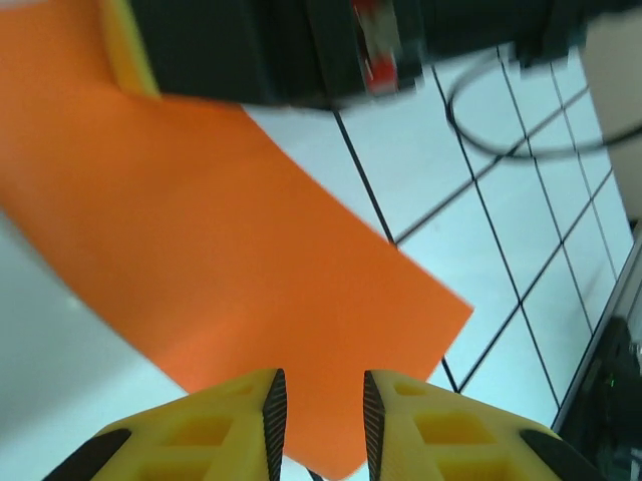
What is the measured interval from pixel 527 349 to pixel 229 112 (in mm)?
268

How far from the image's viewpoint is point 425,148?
24.4 centimetres

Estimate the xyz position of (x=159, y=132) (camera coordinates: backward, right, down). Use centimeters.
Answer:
(-14.6, -5.9, -4.1)

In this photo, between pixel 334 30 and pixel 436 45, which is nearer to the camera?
pixel 334 30

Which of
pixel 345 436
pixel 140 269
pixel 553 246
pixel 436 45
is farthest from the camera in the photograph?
pixel 553 246

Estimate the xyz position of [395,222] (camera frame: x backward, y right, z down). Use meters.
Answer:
(-0.220, 0.042, -0.011)

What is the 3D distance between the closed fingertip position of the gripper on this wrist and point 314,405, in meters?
0.09

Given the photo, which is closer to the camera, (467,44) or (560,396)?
(467,44)

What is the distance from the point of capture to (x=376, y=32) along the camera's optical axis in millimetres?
81

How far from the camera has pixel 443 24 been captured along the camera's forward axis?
0.10m

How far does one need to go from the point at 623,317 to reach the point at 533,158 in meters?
0.22

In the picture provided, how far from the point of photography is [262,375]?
85 mm

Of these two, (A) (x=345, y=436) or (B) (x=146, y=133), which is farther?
(A) (x=345, y=436)

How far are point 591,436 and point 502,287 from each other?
168 millimetres

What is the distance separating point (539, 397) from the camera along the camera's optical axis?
0.30 metres

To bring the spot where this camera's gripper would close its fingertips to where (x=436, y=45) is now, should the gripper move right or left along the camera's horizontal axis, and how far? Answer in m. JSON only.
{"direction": "right", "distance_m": 0.030}

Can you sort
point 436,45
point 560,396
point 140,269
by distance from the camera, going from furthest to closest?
point 560,396 > point 140,269 > point 436,45

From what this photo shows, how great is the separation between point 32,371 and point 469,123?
280 millimetres

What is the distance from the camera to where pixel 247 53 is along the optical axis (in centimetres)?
10.1

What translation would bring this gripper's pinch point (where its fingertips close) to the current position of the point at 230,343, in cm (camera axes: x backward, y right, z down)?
(-6.0, -3.6, 0.5)

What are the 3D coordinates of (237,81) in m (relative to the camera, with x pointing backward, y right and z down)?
(-0.104, -0.022, -0.043)

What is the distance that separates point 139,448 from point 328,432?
133mm

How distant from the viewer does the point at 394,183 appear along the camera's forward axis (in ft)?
0.73

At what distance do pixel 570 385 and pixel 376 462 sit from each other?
33.3cm

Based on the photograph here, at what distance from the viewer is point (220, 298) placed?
0.501ft

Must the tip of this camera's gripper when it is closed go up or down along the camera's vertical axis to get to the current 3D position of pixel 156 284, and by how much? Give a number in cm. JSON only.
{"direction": "up", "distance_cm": 2.0}

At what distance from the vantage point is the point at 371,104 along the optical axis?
0.22 meters
